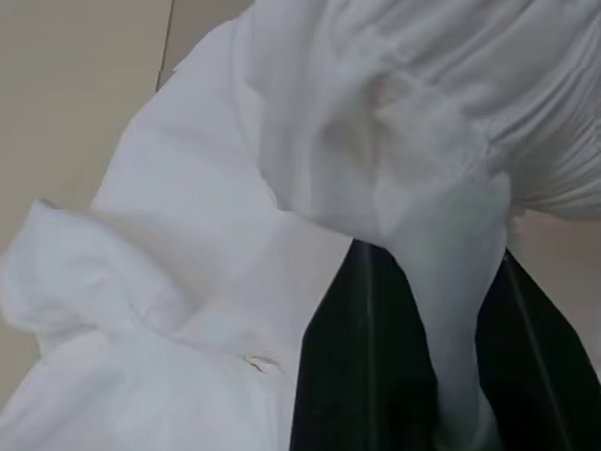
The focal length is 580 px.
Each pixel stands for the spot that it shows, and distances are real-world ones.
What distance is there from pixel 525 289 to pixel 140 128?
0.239m

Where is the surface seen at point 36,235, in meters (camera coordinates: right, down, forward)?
(-0.109, 0.003, 0.251)

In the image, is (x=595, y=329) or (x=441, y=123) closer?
(x=441, y=123)

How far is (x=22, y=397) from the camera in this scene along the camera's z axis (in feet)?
0.839

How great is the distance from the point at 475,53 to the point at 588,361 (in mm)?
37

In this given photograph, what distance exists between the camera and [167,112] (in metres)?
0.275

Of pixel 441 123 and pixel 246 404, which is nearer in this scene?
pixel 441 123

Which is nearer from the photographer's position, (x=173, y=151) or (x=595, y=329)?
(x=595, y=329)

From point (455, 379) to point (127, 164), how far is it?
22.9 centimetres

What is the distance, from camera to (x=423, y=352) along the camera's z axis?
0.202 feet

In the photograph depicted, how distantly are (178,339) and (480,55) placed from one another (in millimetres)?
182

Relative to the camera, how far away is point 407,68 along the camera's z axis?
0.061 m

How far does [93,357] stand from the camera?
0.231m

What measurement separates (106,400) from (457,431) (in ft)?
0.597

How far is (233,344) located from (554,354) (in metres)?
0.158

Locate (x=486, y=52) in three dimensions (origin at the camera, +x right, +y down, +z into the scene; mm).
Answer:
(20, -19, 60)

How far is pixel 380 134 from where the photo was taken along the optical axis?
62 mm

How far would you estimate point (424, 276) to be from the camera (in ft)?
0.212

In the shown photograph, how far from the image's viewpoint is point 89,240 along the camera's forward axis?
24.2cm

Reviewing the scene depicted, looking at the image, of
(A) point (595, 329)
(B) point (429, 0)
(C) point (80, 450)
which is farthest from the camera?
(C) point (80, 450)

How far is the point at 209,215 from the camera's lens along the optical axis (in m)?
0.239

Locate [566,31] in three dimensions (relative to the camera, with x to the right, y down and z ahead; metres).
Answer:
(0.030, -0.022, 0.061)

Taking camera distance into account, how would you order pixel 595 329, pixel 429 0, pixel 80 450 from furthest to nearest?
pixel 80 450, pixel 595 329, pixel 429 0
